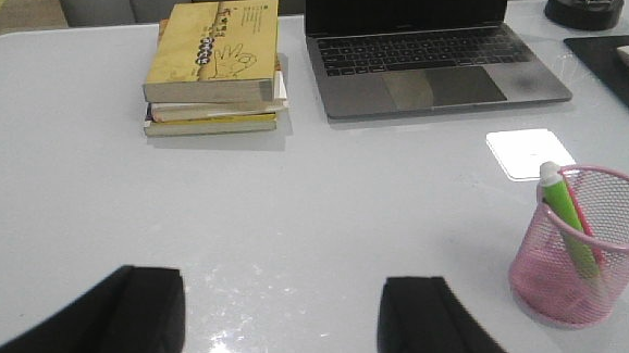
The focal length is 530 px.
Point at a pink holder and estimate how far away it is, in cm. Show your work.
Position in the image: (572, 299)
Endpoints: (554, 321), (607, 170)
Size in the image = √((607 - 554)² + (321 - 170)²) = 160 px
True size ≈ 12.5 cm
Depth = focal length × true size / size in the image = 530 × 12.5 / 160 = 41.4 cm
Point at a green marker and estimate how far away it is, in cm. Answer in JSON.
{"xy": [555, 192], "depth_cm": 37.7}
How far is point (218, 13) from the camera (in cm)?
70.9
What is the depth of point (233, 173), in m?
0.569
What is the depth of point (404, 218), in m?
0.514
